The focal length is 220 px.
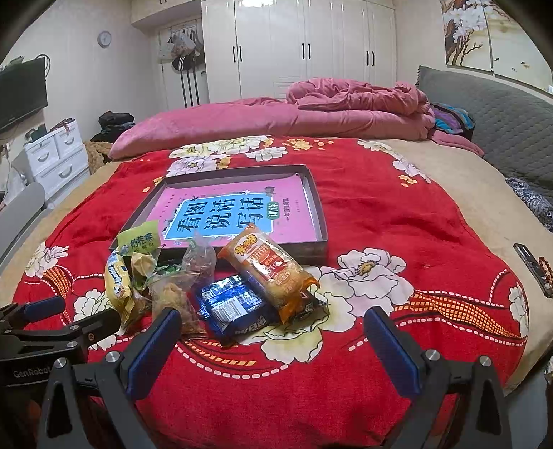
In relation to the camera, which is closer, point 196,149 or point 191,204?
point 191,204

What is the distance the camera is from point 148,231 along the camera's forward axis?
239 millimetres

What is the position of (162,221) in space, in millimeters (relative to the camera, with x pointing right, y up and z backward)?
(-196, 9, -345)

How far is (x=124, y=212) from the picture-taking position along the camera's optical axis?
1.217 ft

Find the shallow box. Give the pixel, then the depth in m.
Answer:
(318, 205), 0.314 m

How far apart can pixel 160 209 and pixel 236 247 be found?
246 millimetres

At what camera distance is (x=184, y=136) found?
67.9cm

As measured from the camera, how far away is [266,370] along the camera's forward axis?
152mm

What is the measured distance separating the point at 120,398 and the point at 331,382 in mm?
157

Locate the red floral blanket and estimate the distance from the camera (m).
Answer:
(383, 216), 0.321 m

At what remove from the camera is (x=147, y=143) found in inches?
27.59

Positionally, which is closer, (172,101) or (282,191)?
(282,191)

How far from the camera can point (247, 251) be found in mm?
208

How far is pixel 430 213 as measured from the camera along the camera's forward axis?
1.015ft

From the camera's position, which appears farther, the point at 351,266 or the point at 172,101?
the point at 172,101

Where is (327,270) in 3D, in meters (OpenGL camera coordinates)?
(0.058, -0.052, -0.243)

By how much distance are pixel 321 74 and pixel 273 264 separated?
9.128ft

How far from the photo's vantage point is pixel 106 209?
1.279ft

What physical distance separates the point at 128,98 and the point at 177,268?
2.978m
